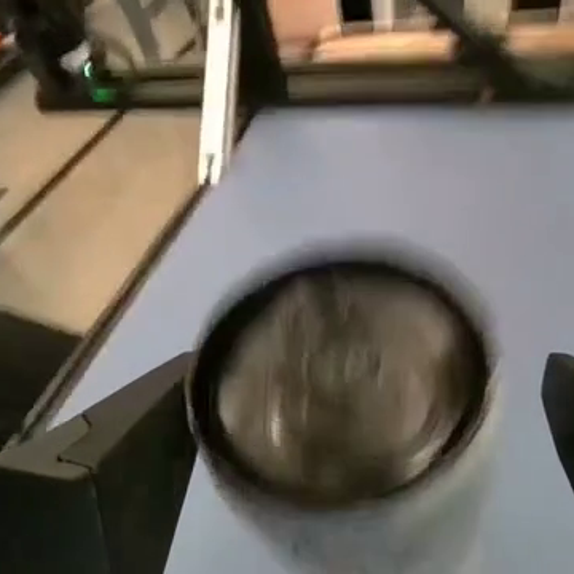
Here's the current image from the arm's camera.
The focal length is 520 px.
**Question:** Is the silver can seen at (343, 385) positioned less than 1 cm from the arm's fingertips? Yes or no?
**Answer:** No

